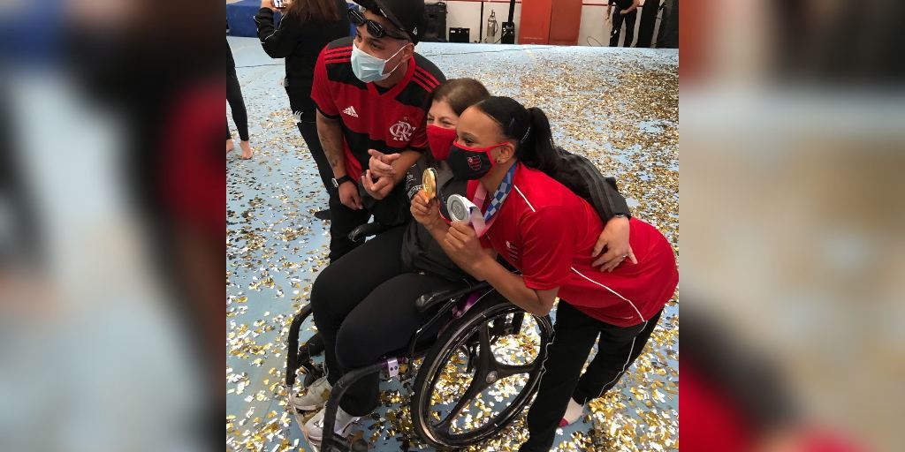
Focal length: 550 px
### what length is the woman in wheelchair near (410, 268)
1.21 metres or so.

### Measure the red polo shirt near (567, 251) for me, longest side.
That's around 0.68 metres.

### Quick check: width of the woman in wheelchair near (410, 268)?
The woman in wheelchair near (410, 268): about 0.43 metres.

